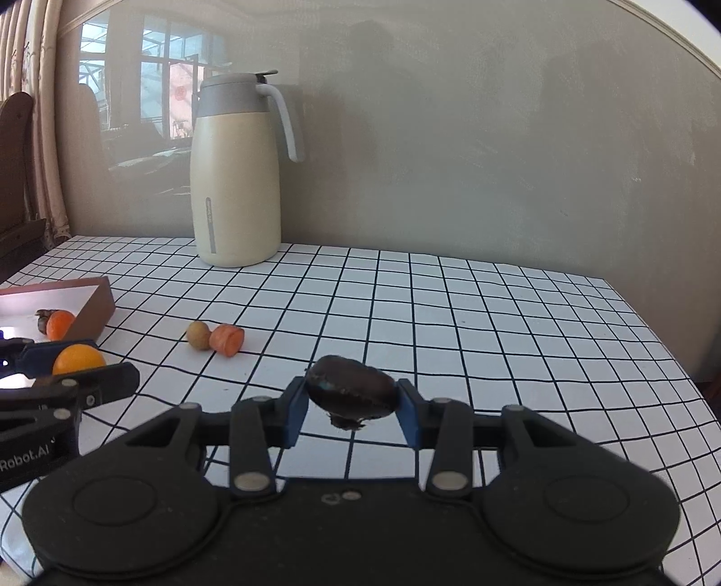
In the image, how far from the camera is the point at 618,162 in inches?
15.96

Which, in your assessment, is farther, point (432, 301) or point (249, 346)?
point (432, 301)

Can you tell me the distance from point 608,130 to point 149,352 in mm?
726

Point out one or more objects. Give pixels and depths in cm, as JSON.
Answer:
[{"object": "dark brown wrinkled fruit", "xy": [353, 390], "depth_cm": 12.6}]

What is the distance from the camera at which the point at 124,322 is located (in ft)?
1.070

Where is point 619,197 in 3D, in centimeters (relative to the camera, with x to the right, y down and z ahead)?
(47.6, -19.4, 43.4)

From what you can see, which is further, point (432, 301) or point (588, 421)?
point (432, 301)

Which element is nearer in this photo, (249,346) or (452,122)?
(249,346)

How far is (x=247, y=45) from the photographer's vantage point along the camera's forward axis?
1.324ft

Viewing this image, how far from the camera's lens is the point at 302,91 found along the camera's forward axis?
0.440 metres

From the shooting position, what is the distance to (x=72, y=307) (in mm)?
322

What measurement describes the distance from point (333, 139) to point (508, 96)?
28.5 centimetres

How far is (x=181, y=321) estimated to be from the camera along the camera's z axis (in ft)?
1.114

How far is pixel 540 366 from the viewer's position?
298 millimetres

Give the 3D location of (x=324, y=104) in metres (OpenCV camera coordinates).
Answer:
(-0.043, -0.309, 0.447)

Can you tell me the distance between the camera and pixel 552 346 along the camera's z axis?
1.072 feet

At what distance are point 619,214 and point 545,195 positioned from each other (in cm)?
16.9

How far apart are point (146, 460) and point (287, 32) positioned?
0.572 meters
